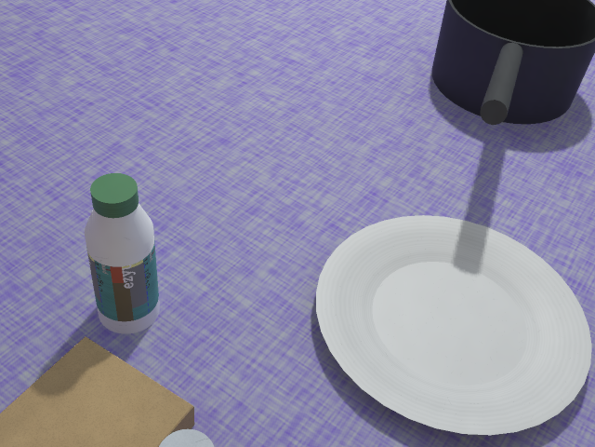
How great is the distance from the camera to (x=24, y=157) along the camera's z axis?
0.671 m

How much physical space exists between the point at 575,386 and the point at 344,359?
0.169 m

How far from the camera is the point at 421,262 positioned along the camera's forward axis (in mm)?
611

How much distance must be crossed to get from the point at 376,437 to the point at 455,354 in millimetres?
96

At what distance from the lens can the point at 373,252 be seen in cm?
60.4

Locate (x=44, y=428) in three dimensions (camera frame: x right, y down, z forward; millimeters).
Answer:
(-160, 129, 449)

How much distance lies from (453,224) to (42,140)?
39.8 cm

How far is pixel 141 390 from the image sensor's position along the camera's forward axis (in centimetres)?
47.5

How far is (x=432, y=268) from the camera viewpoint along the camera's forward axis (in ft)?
1.991

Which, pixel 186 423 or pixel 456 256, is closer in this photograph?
pixel 186 423

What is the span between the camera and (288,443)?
1.587 feet

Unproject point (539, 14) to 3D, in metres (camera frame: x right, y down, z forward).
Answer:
(0.289, -0.249, 0.851)

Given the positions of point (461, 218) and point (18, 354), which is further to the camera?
point (461, 218)

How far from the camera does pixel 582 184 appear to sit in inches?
28.05

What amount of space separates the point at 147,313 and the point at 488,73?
17.35 inches

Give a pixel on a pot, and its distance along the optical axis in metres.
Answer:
(539, 65), 0.727 metres

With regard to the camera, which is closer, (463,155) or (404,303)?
(404,303)

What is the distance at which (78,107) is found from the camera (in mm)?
734
